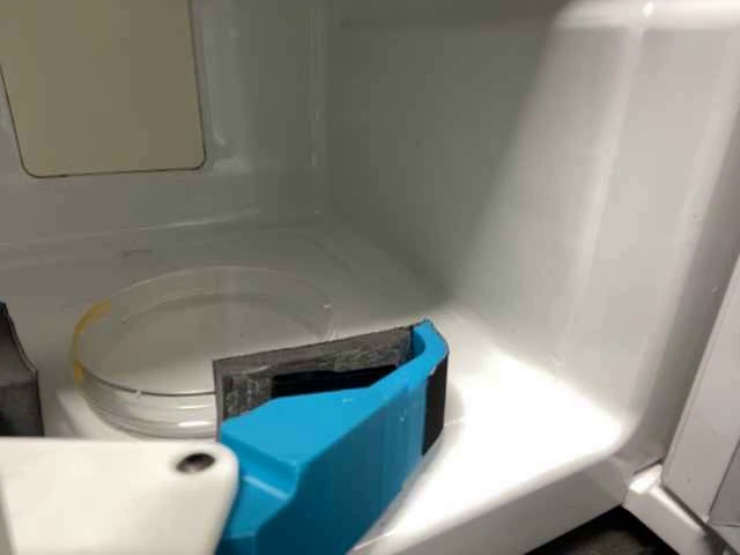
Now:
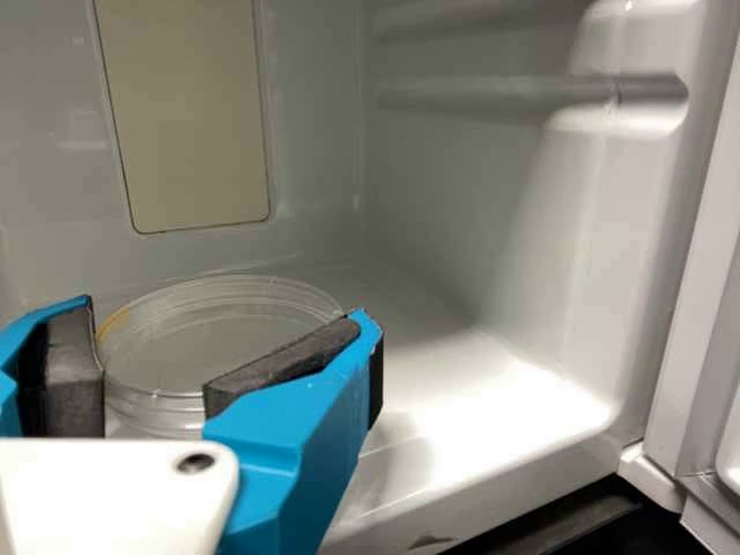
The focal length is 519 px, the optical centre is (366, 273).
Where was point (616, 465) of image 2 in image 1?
[624, 496]
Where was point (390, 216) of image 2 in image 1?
[353, 170]
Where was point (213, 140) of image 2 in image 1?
[129, 62]
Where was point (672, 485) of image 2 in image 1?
[702, 531]
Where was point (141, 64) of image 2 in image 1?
out of view
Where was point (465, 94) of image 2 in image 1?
out of view
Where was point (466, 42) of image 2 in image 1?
out of view
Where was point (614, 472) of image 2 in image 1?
[620, 504]
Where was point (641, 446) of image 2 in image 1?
[658, 473]
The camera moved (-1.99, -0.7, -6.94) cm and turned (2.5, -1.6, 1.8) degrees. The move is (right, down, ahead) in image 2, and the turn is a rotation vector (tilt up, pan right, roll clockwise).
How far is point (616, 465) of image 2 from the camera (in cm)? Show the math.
Match in image 1: (624, 496)
Lens distortion: small
With the camera's turn undone = (624, 496) rotated by (-2.5, 1.6, -1.8) degrees = (655, 518)
Parallax in y = 518 - 465 = 53 px
Pixels from centre = 518 - 273 = 245 px
Depth = (focal length * move down - pixels from centre * move ahead) / parallax = (519 * (-0.7) - 245 * (-6.94)) / 53 = (-363.3 - (-1700.3)) / 53 = 1337 / 53 = 25.2 cm
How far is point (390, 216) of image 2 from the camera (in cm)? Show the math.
Match in image 1: (353, 170)
Lens distortion: small
With the camera's turn undone = (353, 170) rotated by (-2.5, 1.6, -1.8) degrees = (365, 194)
Parallax in x = 365 - 390 = -25 px
Pixels from centre = 365 - 366 = -1 px
Depth = (focal length * move right - pixels from centre * move ahead) / parallax = (519 * (-1.99) - (-1) * (-6.94)) / (-25) = (-1032.81 - 6.94) / (-25) = -1039.75 / (-25) = 41.6 cm
